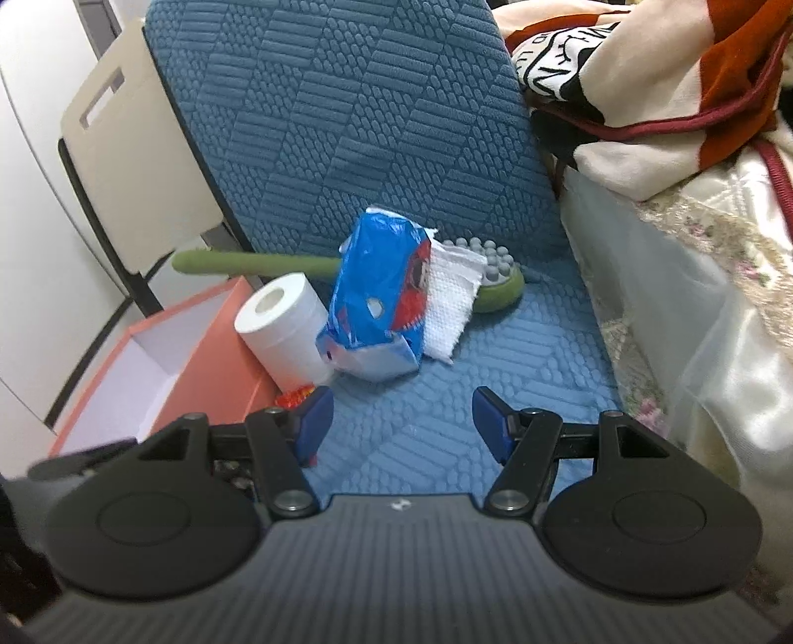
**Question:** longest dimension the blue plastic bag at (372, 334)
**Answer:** 152 mm

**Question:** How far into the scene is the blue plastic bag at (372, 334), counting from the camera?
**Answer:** 307 mm

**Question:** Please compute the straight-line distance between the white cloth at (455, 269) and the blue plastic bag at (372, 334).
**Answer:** 102 mm

